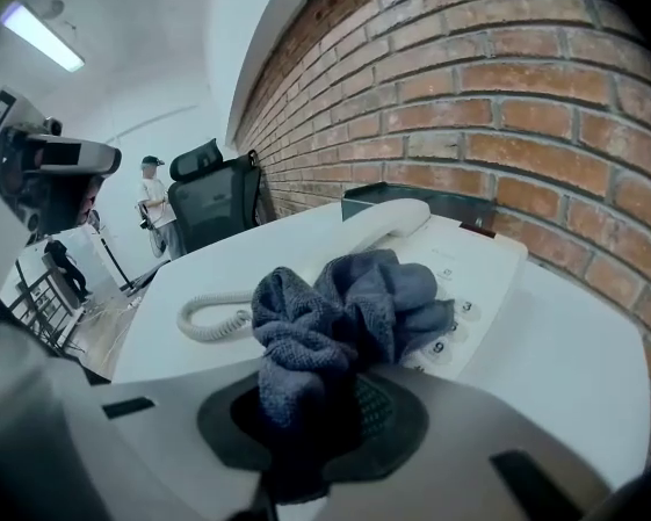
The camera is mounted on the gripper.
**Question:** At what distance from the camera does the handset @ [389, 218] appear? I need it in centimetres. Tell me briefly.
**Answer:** 17.1 centimeters from the camera.

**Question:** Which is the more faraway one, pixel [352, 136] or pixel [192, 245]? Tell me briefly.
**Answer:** Pixel [192, 245], I'd say.

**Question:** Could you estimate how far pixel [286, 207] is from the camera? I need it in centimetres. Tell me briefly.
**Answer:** Looks like 114.8 centimeters.

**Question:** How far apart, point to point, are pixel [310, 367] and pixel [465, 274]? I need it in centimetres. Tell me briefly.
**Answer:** approx 13.8 centimeters

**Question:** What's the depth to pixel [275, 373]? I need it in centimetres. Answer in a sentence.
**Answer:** It's about 6.7 centimeters away.

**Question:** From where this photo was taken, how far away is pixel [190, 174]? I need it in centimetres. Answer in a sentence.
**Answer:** Its depth is about 78.9 centimeters.

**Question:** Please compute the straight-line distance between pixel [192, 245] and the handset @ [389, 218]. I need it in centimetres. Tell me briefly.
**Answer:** Close to 112.1 centimeters.

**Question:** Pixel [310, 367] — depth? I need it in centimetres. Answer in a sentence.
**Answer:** Pixel [310, 367] sits about 7.0 centimeters away.

